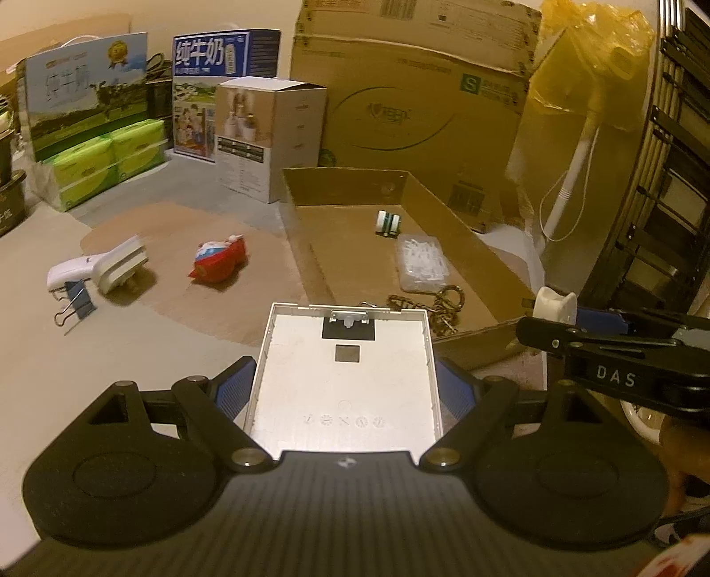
<question>What's the depth of the flat white plastic cover at (344,377) in this frame?
Options: 0.150 meters | 0.263 meters</question>
<answer>0.150 meters</answer>
<question>What's the depth of the red toy at (220,264) in this frame?
Options: 0.036 meters | 0.158 meters | 0.330 meters | 0.075 meters</question>
<answer>0.330 meters</answer>
<question>What's the depth of point (575,79) in this frame?
Options: 0.268 meters | 0.580 meters</question>
<answer>0.580 meters</answer>
<question>What's the depth of point (140,412) in this frame?
Options: 0.116 meters | 0.069 meters</question>
<answer>0.069 meters</answer>
<question>What's the depth of point (324,241) in this frame?
Options: 0.438 meters | 0.616 meters</question>
<answer>0.438 meters</answer>
<question>What's the depth of point (270,49) in this frame?
Options: 0.492 meters | 0.243 meters</question>
<answer>0.492 meters</answer>
<question>distance camera point (83,362)
Options: 0.072 meters | 0.130 meters | 0.424 meters | 0.235 meters</question>
<answer>0.235 meters</answer>
<question>The red toy at (220,264) from the flat white plastic cover at (344,377), distance?
Options: 0.492 meters | 0.231 meters | 1.048 meters</question>
<answer>0.231 meters</answer>
